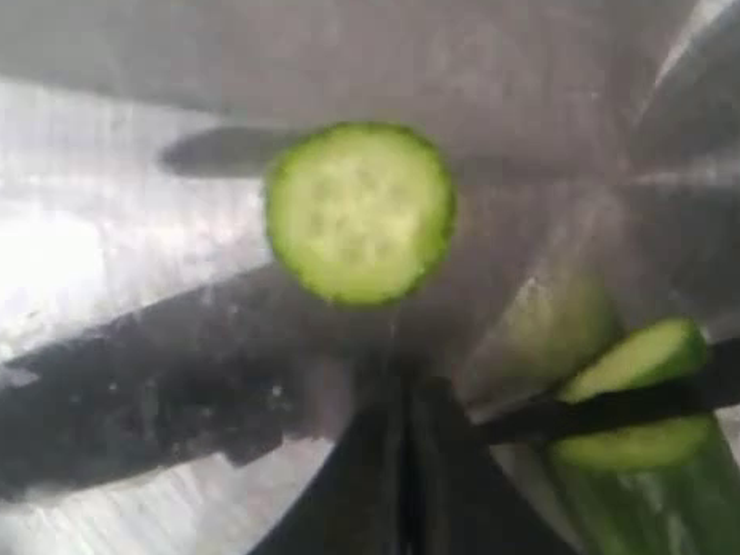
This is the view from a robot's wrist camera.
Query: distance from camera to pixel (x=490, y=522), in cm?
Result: 7.9 centimeters.
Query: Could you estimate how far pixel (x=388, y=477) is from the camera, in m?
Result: 0.088 meters.
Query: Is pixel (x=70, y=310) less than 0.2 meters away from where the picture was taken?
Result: Yes.
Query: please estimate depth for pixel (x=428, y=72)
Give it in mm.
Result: 116 millimeters.
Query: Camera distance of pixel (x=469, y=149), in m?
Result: 0.119 meters.
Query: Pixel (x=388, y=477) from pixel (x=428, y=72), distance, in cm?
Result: 6.0 centimeters.
